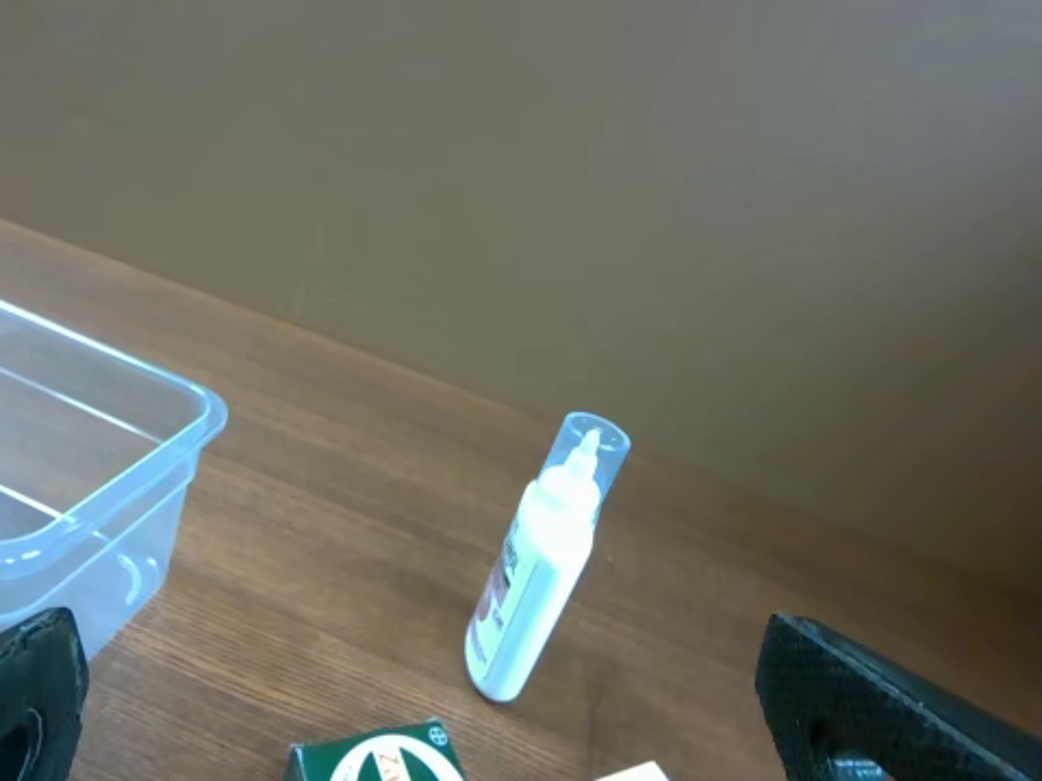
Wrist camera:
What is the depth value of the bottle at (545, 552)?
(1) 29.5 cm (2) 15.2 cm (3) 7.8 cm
1
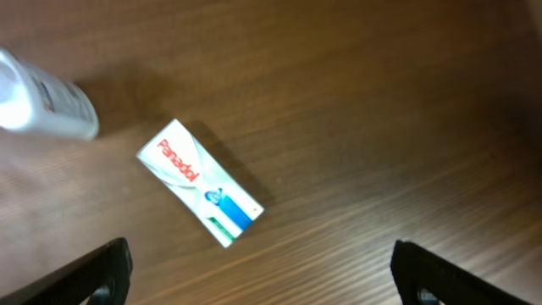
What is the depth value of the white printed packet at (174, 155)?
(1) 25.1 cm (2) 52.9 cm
1
